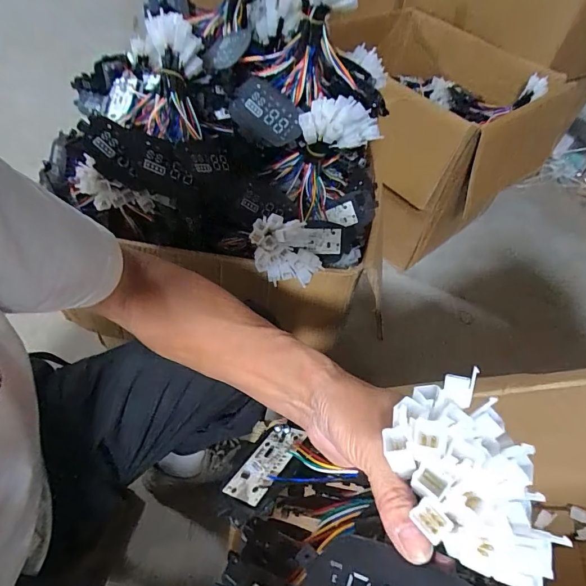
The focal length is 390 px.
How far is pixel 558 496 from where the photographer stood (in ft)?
2.132

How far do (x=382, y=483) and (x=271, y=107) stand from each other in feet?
1.644

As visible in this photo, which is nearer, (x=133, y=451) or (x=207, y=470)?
(x=133, y=451)

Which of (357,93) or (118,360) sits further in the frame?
(357,93)

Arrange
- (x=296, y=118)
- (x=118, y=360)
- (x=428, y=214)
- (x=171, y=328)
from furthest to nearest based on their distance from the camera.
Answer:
(x=428, y=214)
(x=296, y=118)
(x=118, y=360)
(x=171, y=328)

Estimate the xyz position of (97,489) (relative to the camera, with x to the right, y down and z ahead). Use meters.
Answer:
(-0.240, 0.241, 0.477)

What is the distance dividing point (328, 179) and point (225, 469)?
1.803ft

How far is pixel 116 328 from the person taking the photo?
682 millimetres

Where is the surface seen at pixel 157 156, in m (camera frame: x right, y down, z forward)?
(-0.175, -0.177, 0.502)

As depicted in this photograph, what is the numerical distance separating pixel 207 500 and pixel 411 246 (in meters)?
0.809

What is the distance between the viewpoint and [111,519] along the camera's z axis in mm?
481

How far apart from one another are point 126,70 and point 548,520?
1.022 metres

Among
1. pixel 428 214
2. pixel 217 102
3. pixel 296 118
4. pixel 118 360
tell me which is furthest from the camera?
pixel 428 214

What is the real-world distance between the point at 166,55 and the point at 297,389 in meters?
0.506

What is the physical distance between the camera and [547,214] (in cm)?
142.5

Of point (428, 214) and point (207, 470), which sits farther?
point (428, 214)

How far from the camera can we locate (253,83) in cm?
55.8

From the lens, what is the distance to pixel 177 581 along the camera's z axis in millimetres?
694

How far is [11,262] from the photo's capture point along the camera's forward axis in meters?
0.268

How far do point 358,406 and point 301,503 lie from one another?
0.121 metres

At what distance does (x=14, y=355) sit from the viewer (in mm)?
320

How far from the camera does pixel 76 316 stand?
690mm

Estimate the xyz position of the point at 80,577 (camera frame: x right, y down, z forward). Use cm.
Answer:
(-25.6, 34.3, 46.9)
